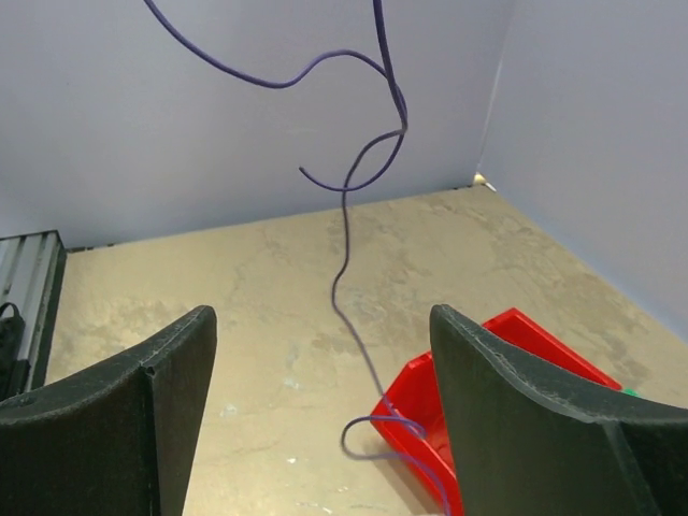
does point x=326, y=157 exceed 20 inches in distance from the camera
Answer: yes
does point x=80, y=288 exceed 60 inches in distance from the camera
Answer: no
does point x=307, y=187 exceed 17 inches in distance from the camera
Answer: yes
does point x=548, y=313 exceed 10 inches in distance from the camera
Answer: yes
does point x=578, y=170 exceed 60 inches in distance from the camera
Answer: no
does point x=330, y=196 exceed 64 inches in distance from the camera
Answer: no
